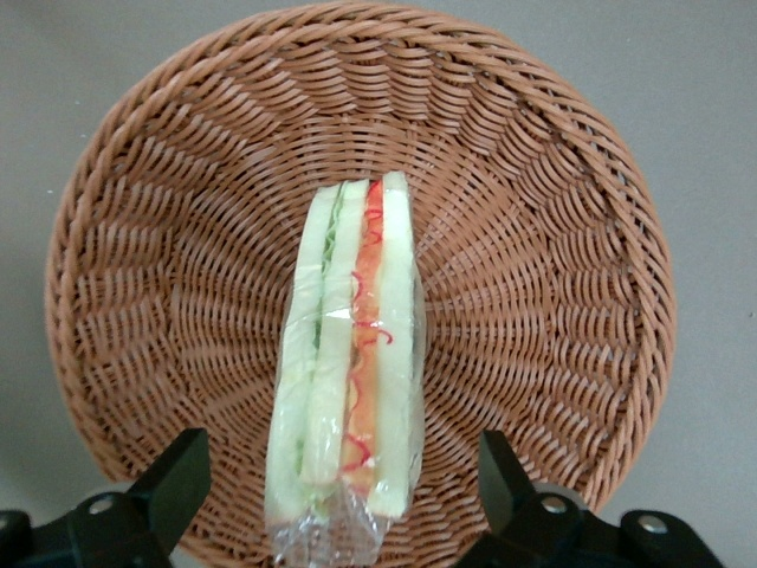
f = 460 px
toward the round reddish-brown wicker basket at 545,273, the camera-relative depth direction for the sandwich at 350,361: farther
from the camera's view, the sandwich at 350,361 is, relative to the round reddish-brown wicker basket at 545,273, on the left.
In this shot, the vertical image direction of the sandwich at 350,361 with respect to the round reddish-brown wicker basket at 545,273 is down.
